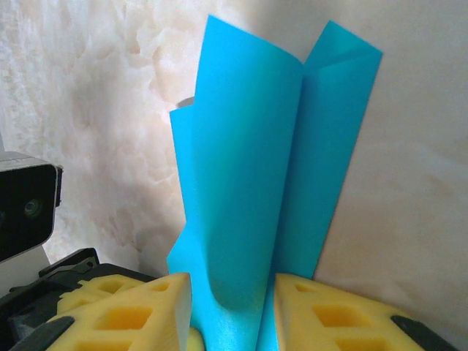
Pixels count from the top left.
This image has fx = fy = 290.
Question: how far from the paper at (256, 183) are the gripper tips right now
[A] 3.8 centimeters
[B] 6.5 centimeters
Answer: [A] 3.8 centimeters

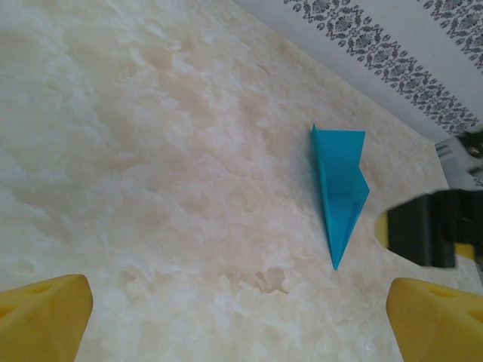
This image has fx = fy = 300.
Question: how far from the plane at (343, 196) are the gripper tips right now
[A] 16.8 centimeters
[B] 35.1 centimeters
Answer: [B] 35.1 centimeters

